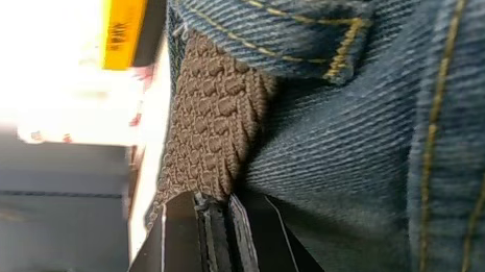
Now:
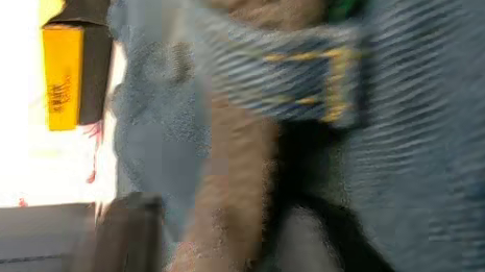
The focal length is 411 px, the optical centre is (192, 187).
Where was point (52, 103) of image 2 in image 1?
[111, 41]
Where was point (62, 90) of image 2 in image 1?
[122, 28]
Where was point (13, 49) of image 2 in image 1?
out of view
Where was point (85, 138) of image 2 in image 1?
[134, 80]
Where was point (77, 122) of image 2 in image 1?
[131, 63]
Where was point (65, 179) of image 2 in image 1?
[109, 121]
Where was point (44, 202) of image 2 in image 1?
[87, 141]
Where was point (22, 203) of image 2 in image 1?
[67, 139]
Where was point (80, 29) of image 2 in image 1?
out of view
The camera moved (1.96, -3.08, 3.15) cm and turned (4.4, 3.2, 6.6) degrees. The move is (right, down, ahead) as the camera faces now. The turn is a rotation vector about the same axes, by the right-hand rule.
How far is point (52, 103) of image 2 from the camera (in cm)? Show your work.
In image 1: (111, 41)
Lens distortion: small
Without the rotation = (111, 41) rotated by (-4.4, -3.2, -6.6) degrees = (75, 85)
Disparity in x = 75 - 52 = 23 px
Pixels from centre = 75 - 192 = -117 px
Depth = (focal length * move right - pixels from centre * move ahead) / disparity = (411 * 1.96 - (-117) * 3.15) / 23 = (805.56 - (-368.55)) / 23 = 1174.11 / 23 = 51.0 cm
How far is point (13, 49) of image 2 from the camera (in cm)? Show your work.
In image 1: out of view, so can't triangulate
Depth by eye: about 60.6 cm
